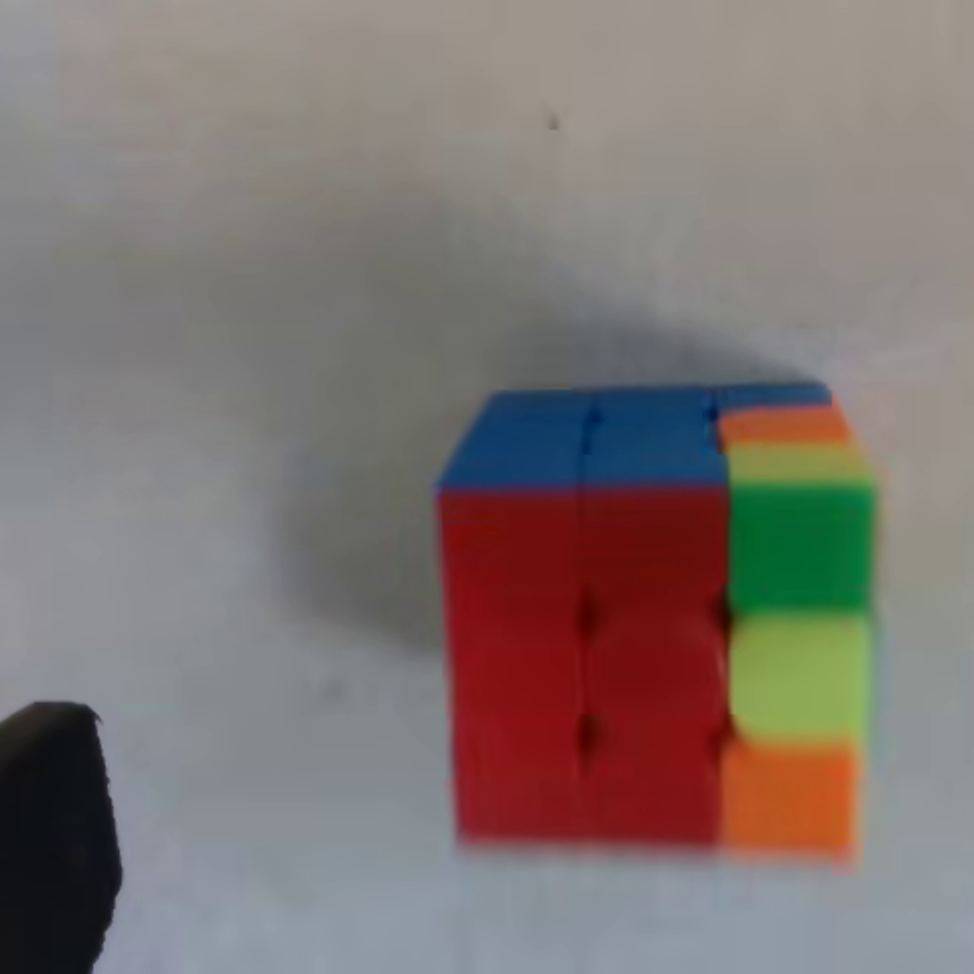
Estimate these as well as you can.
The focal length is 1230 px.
<question>Please work out how wide the multicoloured plastic puzzle cube @ (660, 548) is. Measure in m. Tell me briefly.</question>
<answer>The multicoloured plastic puzzle cube @ (660, 548): about 0.051 m.</answer>
